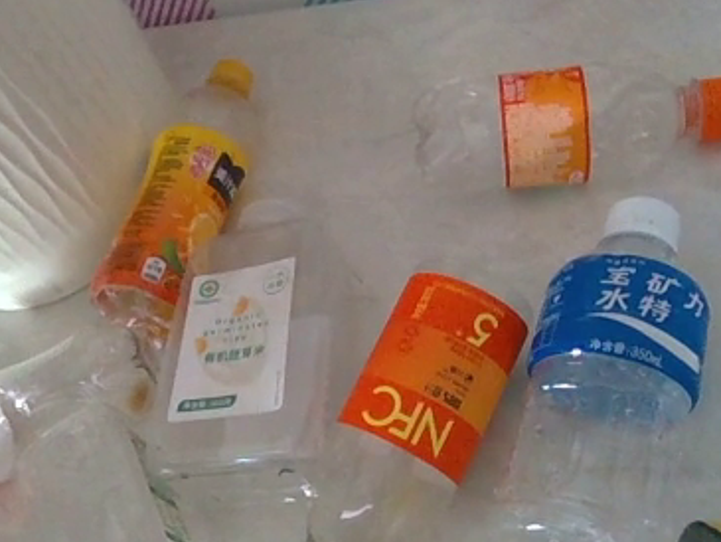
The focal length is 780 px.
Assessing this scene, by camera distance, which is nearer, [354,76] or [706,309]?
[706,309]

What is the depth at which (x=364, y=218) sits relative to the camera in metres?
0.466

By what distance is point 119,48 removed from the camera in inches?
18.71

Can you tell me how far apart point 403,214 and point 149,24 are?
0.380 m

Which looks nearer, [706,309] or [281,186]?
[706,309]

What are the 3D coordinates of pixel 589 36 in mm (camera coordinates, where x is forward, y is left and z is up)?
(491, -138, 143)

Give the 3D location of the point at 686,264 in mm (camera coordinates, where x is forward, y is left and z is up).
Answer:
(381, -151, 3)

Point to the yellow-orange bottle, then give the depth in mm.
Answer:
[172,224], 441 mm

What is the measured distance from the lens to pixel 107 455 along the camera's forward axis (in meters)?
0.363

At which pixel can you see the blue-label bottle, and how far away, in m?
(617, 333), 0.302 m

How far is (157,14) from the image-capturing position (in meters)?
0.684

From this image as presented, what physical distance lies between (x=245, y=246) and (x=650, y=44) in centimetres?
26.4

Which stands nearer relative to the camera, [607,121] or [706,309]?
[706,309]

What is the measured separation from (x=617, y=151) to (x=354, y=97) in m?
0.195

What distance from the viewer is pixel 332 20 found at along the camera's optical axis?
1.965 feet

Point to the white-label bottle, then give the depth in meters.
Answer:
[241,343], 0.374 meters

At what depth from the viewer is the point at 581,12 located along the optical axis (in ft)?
1.662

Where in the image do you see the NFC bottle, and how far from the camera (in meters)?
[429,412], 0.317 meters

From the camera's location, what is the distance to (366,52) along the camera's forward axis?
0.560 meters

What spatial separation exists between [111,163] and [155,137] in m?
0.041

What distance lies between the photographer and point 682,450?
32.8 centimetres
